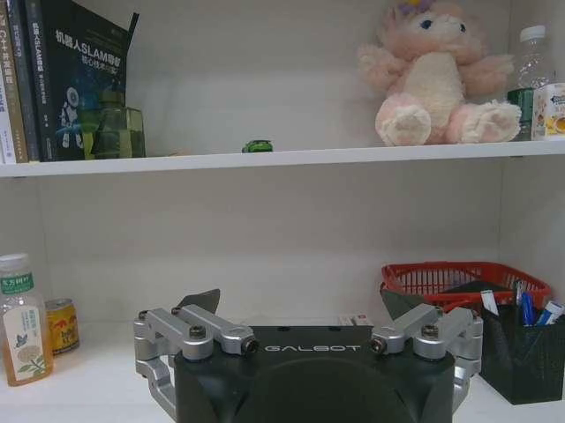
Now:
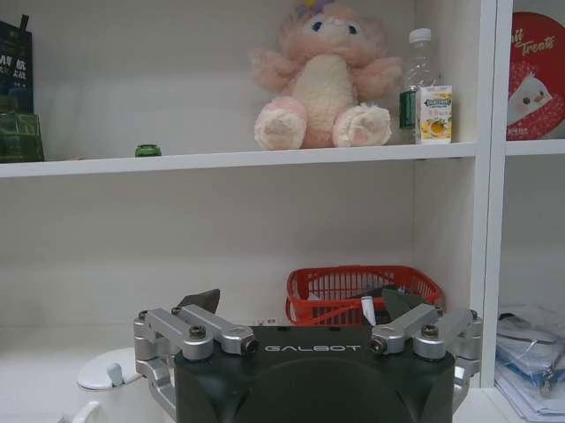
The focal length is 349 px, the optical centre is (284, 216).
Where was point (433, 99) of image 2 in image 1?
[561, 95]
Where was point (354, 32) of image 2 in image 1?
[463, 30]
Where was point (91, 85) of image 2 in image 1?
[183, 82]
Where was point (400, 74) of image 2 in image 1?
[512, 71]
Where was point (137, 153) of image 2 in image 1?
[248, 149]
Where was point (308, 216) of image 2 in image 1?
[396, 213]
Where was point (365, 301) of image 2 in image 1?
[486, 295]
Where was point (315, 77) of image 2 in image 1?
[428, 75]
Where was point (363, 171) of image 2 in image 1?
[452, 168]
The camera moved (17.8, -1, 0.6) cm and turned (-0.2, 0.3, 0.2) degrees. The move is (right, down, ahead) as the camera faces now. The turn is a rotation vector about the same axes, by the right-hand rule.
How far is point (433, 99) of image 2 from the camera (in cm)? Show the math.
In image 1: (561, 95)
Lens distortion: small
With the camera's turn undone = (561, 95) rotated by (0.2, -0.3, -0.2) degrees = (558, 93)
Shift in x = 558 - 433 = 125 px
Pixels from centre = 558 - 284 = 274 px
Depth = (focal length * move right - pixels from centre * move ahead) / shift = (349 * 17.8 - 274 * 0.6) / 125 = (6212.2 - 164.4) / 125 = 6047.8 / 125 = 48.4 cm
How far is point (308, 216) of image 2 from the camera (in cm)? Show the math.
In image 1: (396, 213)
Lens distortion: small
With the camera's turn undone = (396, 213) rotated by (0.2, -0.3, -0.2) degrees = (394, 211)
Shift in x = 394 - 308 = 86 px
Pixels from centre = 394 - 284 = 110 px
Depth = (focal length * move right - pixels from centre * move ahead) / shift = (349 * 17.8 - 110 * 0.6) / 86 = (6212.2 - 66) / 86 = 6146.2 / 86 = 71.5 cm
